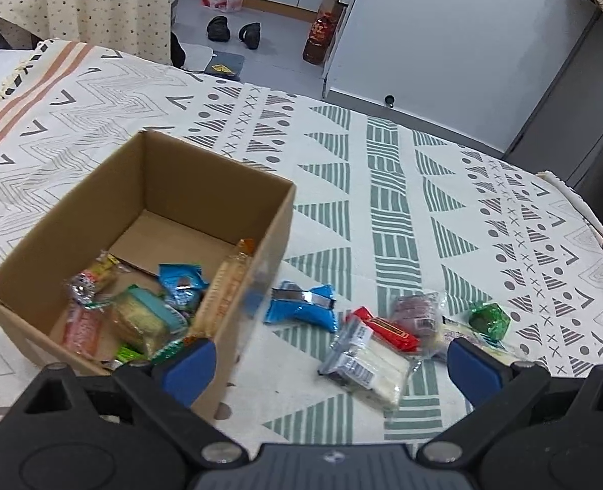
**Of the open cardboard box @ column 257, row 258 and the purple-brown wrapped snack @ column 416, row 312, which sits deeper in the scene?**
the purple-brown wrapped snack

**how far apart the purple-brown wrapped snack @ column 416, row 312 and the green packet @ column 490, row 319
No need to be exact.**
98 millimetres

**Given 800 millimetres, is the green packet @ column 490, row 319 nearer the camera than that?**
yes

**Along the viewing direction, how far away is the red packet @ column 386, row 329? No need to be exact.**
330 millimetres

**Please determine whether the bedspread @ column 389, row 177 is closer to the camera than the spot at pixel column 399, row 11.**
yes

